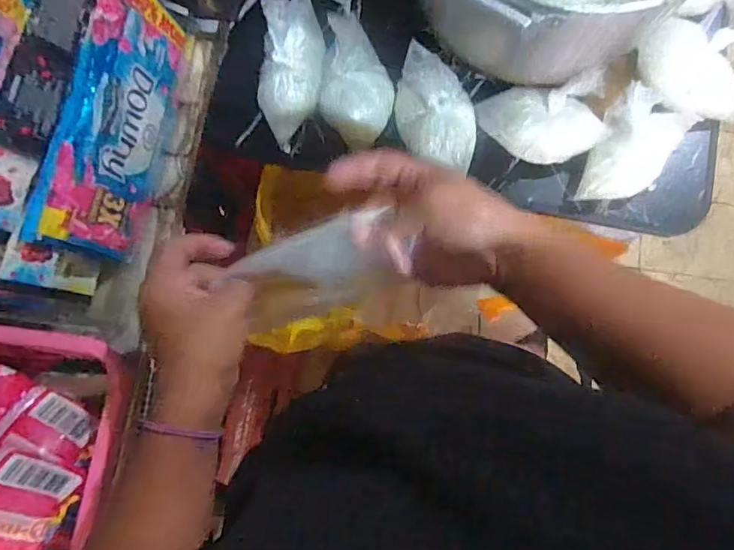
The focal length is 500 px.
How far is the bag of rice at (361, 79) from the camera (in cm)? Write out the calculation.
Endpoints: (363, 29), (350, 150)
Physical size ≈ 12.8 cm
Size in pixels = √((363 − 350)² + (150 − 29)²) = 122 px
Depth = focal length × physical size ÷ size in pixels = 500 × 12.8 ÷ 122 = 52.5 cm
